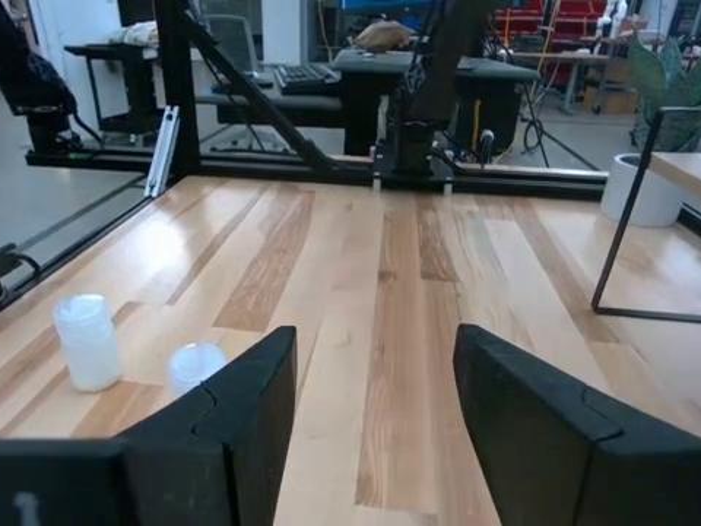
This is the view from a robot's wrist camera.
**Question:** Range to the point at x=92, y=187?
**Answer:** Approx. 76.8 cm

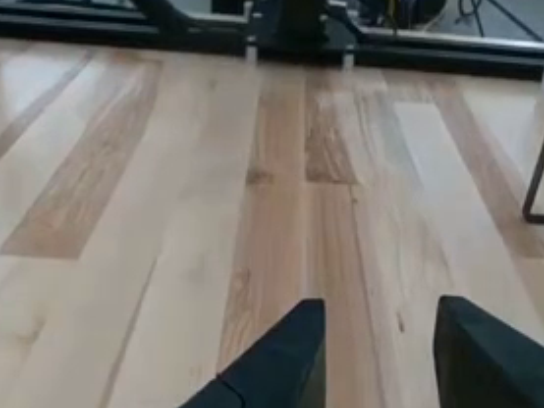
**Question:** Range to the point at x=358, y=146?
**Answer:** Approx. 53.7 cm

